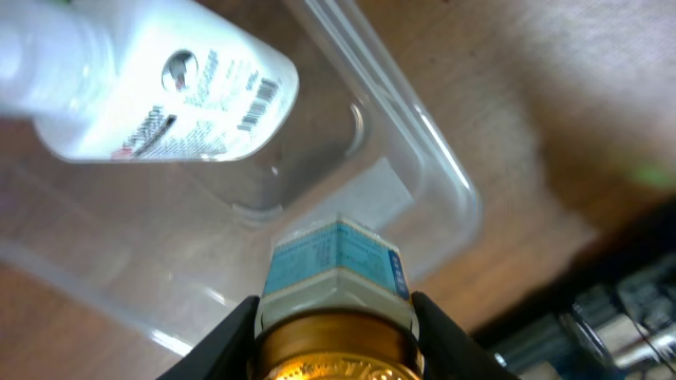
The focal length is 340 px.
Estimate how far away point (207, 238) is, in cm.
23.3
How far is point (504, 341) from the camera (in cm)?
30.5
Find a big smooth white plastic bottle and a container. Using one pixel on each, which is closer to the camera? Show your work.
Big smooth white plastic bottle: pixel (144, 83), depth: about 9.7 cm
Container: pixel (149, 236), depth: about 22.6 cm
Depths: 9.7 < 22.6
Answer: big smooth white plastic bottle
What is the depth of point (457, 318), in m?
0.306
